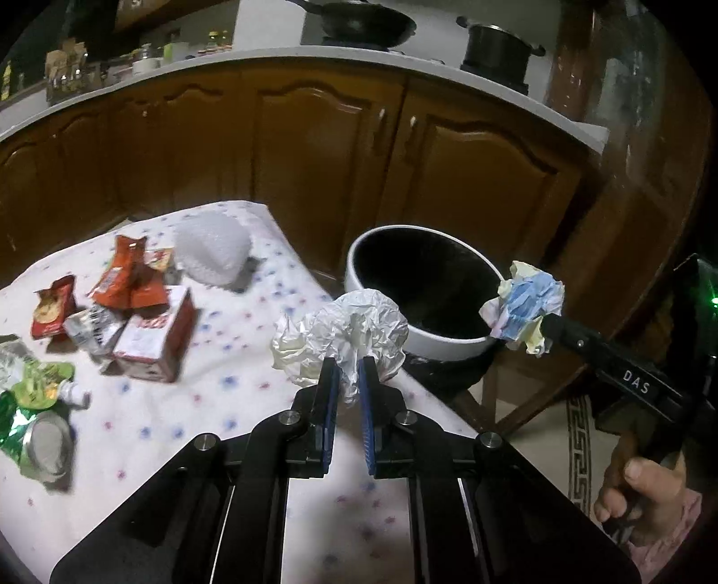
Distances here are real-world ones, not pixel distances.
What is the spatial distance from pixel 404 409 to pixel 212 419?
15.2 centimetres

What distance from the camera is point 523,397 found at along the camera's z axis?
75.9cm

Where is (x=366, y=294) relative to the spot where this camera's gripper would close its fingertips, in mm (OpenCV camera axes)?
(10, -35, 5)

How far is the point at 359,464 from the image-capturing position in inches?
6.43

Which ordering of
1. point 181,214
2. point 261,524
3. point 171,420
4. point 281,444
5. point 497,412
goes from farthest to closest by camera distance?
1. point 497,412
2. point 181,214
3. point 171,420
4. point 281,444
5. point 261,524

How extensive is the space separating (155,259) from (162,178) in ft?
3.093

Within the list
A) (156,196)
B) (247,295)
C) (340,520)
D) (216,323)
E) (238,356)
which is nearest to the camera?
(340,520)

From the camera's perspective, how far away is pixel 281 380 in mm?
202

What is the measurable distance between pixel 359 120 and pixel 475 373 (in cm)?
58.0

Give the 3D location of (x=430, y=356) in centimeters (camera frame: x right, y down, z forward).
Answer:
(7.8, 5.7, 24.4)

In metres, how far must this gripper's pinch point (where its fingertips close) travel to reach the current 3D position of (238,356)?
0.120

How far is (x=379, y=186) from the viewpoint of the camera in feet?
2.114

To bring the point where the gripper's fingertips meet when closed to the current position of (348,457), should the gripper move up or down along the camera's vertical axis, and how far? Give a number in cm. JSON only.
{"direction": "down", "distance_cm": 7.6}

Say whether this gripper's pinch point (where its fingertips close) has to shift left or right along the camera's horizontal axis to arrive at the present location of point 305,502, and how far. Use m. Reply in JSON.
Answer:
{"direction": "left", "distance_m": 0.025}

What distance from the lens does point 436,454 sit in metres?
0.062

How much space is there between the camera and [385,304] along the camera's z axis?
136 millimetres

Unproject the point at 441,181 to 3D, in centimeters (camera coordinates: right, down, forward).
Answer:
(22.2, -26.5, 58.2)

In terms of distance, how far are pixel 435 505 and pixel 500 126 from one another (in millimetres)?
653

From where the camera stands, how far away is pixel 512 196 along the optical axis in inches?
20.97

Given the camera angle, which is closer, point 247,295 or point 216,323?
point 216,323

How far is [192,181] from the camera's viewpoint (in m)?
0.838

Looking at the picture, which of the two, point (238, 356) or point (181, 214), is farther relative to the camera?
point (181, 214)

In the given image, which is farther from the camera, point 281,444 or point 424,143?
point 424,143

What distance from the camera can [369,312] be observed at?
0.131 m

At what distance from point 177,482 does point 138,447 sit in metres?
0.148

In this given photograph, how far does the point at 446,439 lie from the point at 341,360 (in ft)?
0.197

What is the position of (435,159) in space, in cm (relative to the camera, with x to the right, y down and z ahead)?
(20.5, -30.8, 55.6)
